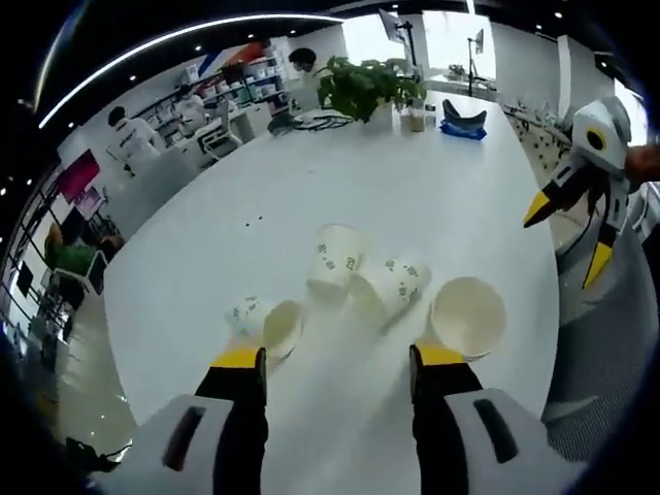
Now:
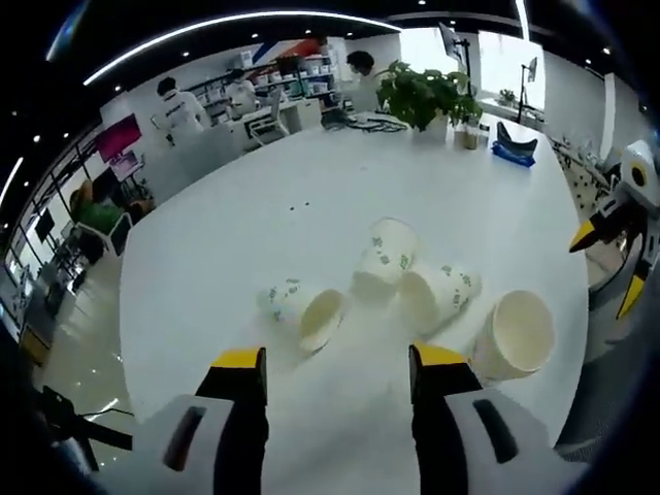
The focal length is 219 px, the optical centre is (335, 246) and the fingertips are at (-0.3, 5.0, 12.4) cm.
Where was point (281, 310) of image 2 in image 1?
[246, 326]
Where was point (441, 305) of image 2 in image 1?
[387, 301]
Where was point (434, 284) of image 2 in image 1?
[378, 282]
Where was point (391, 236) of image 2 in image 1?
[336, 241]
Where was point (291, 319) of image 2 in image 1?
[254, 333]
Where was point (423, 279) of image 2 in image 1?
[366, 279]
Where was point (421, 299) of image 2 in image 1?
[371, 298]
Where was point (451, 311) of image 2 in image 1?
[399, 306]
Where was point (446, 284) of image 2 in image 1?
[389, 279]
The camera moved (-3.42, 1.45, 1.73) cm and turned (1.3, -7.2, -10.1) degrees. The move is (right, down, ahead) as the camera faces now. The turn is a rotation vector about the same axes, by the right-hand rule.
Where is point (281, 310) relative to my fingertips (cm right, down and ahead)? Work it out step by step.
In image 1: (246, 326)
Lens distortion: too large to triangulate
Depth by eye ≈ 21.1 cm
Right of the camera ≈ -5.5 cm
Down from the camera ≈ 6.5 cm
From the fingertips = (right, down, depth) − fingertips = (-5.5, 6.5, 21.1) − (-0.3, 5.0, 12.4) = (-5.2, 1.5, 8.7) cm
Would closing now pinch that exact spot? no
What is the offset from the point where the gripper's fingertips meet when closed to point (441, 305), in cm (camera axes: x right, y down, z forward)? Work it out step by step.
In image 1: (387, 301)
Lens distortion: too large to triangulate
Depth by eye ≈ 18.8 cm
Right of the camera ≈ 10.2 cm
Down from the camera ≈ 5.7 cm
From the fingertips = (right, down, depth) − fingertips = (10.2, 5.7, 18.8) − (-0.3, 5.0, 12.4) = (10.5, 0.7, 6.4) cm
Would closing now pinch that exact spot? no
